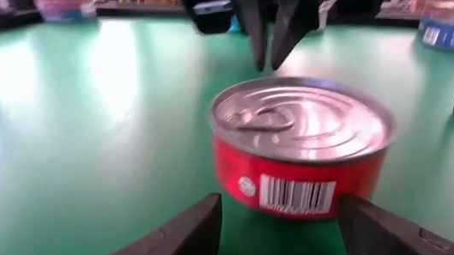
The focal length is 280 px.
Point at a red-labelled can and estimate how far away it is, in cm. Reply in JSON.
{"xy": [300, 145], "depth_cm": 10.3}
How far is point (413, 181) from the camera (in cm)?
14.0
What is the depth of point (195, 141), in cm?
17.4
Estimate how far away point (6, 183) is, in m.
0.132
